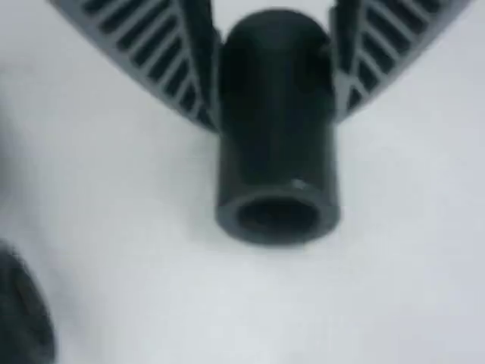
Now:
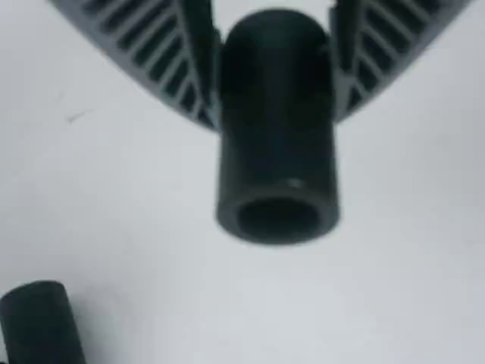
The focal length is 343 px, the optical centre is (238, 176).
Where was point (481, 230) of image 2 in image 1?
out of view
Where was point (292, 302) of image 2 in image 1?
out of view
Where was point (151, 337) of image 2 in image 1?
out of view
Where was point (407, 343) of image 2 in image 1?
out of view
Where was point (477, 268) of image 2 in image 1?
out of view
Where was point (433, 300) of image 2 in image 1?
out of view
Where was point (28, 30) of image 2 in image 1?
out of view
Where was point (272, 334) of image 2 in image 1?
out of view
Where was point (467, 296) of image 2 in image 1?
out of view
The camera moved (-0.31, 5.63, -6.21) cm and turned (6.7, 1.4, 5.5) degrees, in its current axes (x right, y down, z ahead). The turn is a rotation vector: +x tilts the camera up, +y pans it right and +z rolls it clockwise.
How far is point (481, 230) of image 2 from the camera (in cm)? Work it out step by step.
In image 1: out of view, so can't triangulate
Estimated depth: about 22.5 cm
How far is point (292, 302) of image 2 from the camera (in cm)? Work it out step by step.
In image 1: out of view, so can't triangulate
Estimated depth: about 23.8 cm
